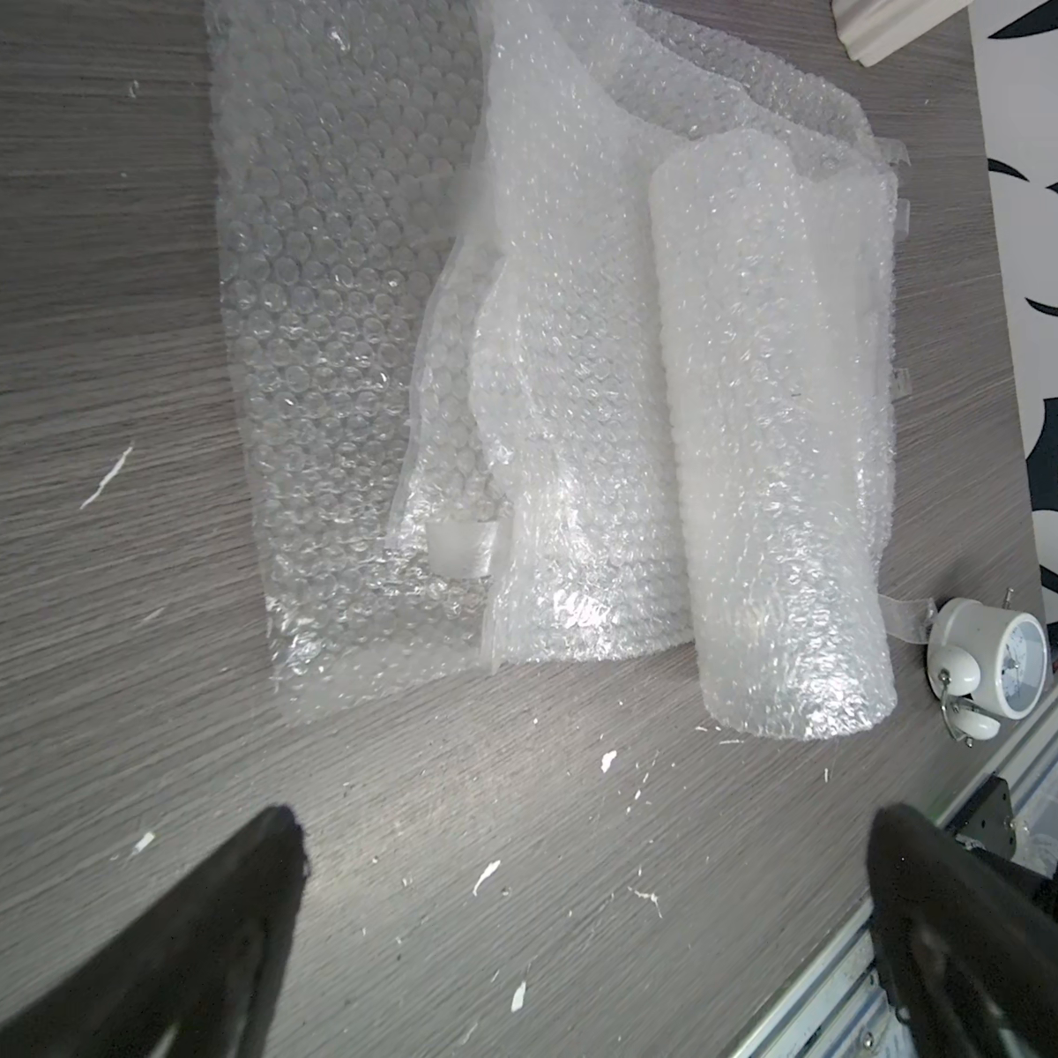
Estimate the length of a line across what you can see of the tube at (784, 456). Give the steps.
Physical size ≈ 26.2 cm
Edge pixels: (756, 132), (810, 739)
Size in the image = √((810 - 756)² + (739 - 132)²) = 609 px
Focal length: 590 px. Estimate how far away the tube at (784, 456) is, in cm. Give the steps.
Distance = focal length × physical size / size in the image = 590 × 26.2 / 609 = 25.4 cm
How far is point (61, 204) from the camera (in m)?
0.191
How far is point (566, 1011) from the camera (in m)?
0.290
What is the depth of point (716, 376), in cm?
26.8
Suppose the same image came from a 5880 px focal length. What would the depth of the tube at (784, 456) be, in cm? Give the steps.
Distance = focal length × physical size / size in the image = 5880 × 26.2 / 609 = 253.0 cm
